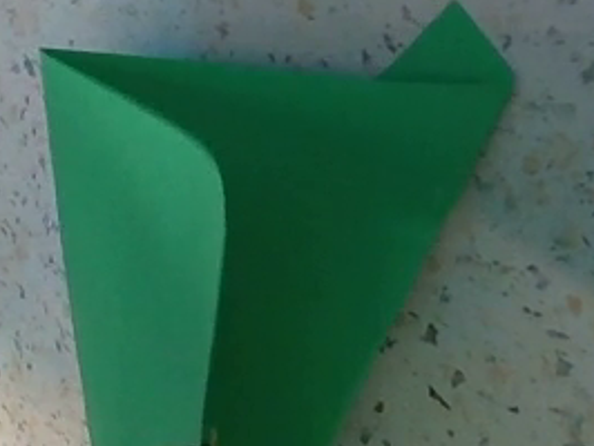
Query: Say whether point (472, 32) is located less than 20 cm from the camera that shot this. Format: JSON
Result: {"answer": true}
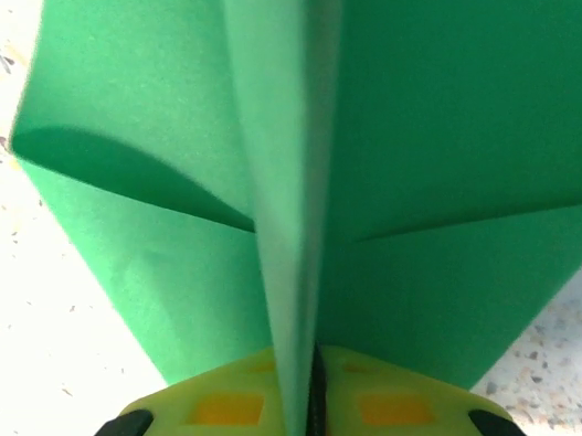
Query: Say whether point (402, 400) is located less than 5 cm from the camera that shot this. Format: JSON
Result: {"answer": false}
